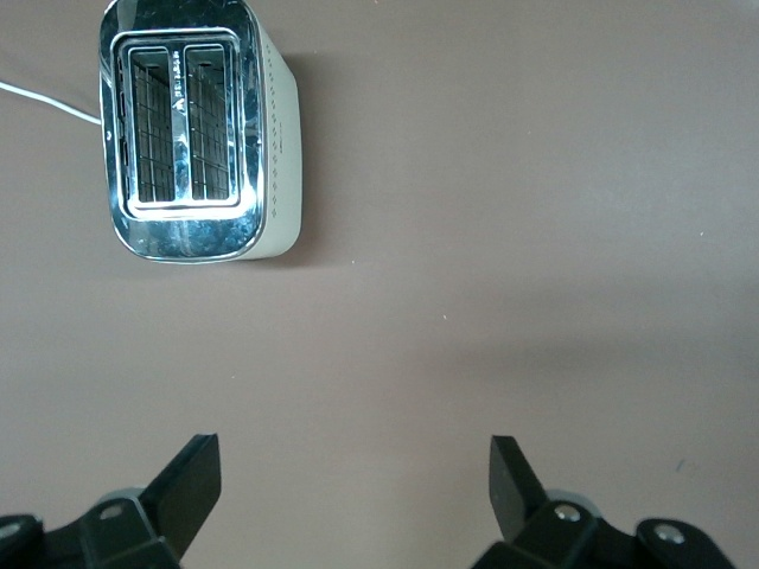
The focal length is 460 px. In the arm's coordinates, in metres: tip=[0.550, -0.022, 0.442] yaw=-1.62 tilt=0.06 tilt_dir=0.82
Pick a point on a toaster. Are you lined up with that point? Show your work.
Toaster: pixel (198, 91)
Going straight down, the gripper lands at: (392, 320)
Offset right in the image ~ -0.178 m
Offset up in the image ~ 0.246 m
Image right, in the arm's axes = (cos(yaw), sin(yaw)) = (cos(-1.62), sin(-1.62)) = (-0.049, -0.999)
Image up, in the arm's axes = (-sin(yaw), cos(yaw)) = (0.999, -0.049)
Move = offset right * image right + offset up * image up = -0.178 * (-0.049, -0.999) + 0.246 * (0.999, -0.049) = (0.254, 0.166) m
New position = tip + move = (0.550, -0.022) + (0.254, 0.166) = (0.804, 0.144) m
Distance to move = sqrt(0.254**2 + 0.166**2) = 0.303 m
Lined up (within 0.02 m)? 0.303 >= 0.02, so no
